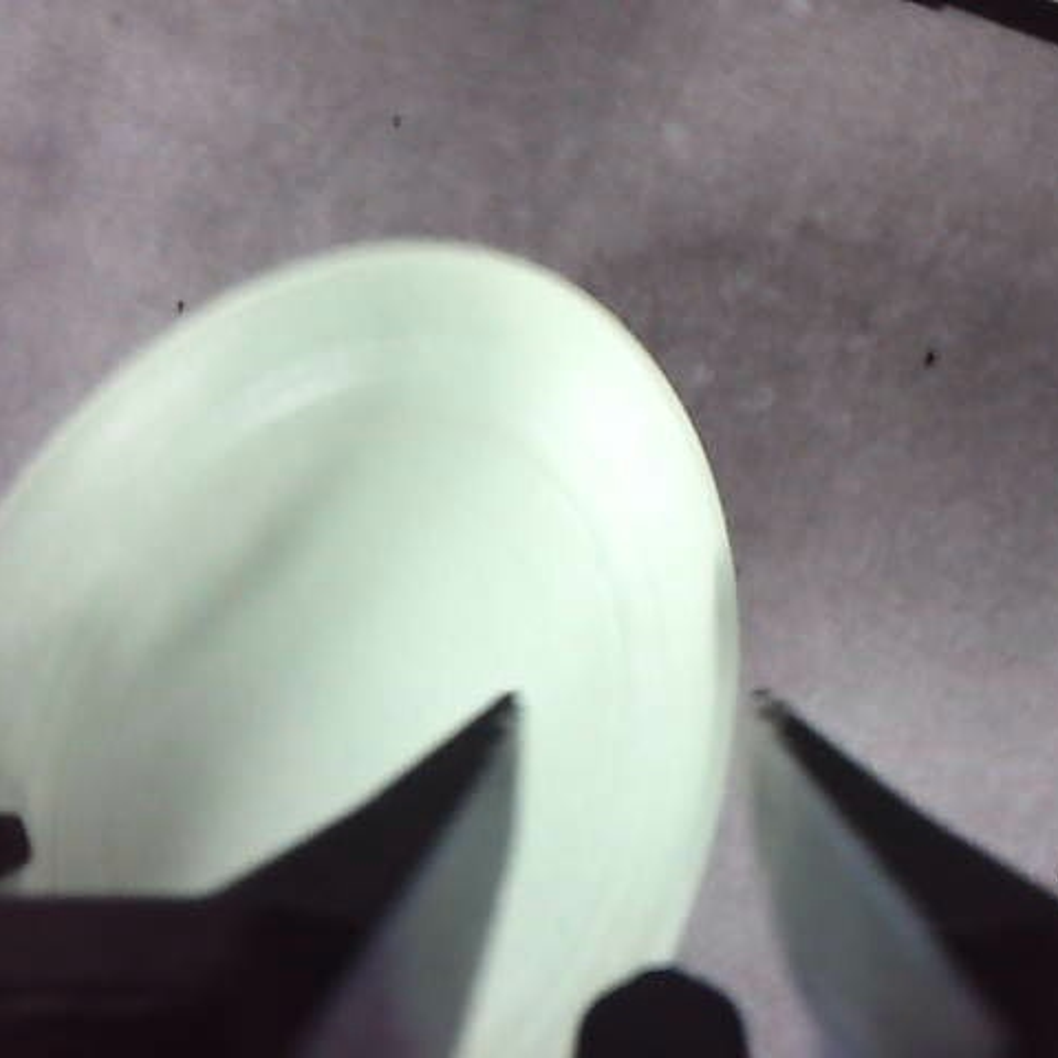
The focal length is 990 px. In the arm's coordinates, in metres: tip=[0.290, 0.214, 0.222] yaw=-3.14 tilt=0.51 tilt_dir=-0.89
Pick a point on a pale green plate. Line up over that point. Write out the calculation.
Pale green plate: pixel (397, 486)
Where the gripper would land: (849, 614)
Gap right in the image ≈ -0.092 m
Gap up in the image ≈ 0.036 m
Image right, in the arm's axes = (cos(yaw), sin(yaw)) = (cos(-3.14), sin(-3.14)) = (-1.000, -0.002)
Image up, in the arm's axes = (-sin(yaw), cos(yaw)) = (0.002, -1.000)
Move = gap right · image right + gap up · image up = -0.092 · (-1.000, -0.002) + 0.036 · (0.002, -1.000) = (0.092, -0.036) m
Target = tip + move = (0.290, 0.214) + (0.092, -0.036) = (0.382, 0.178) m
Length of the move = √(0.092² + (-0.036)²) = 0.099 m
Lined up to begin with (within 0.02 m)? 0.099 ≥ 0.02, so no
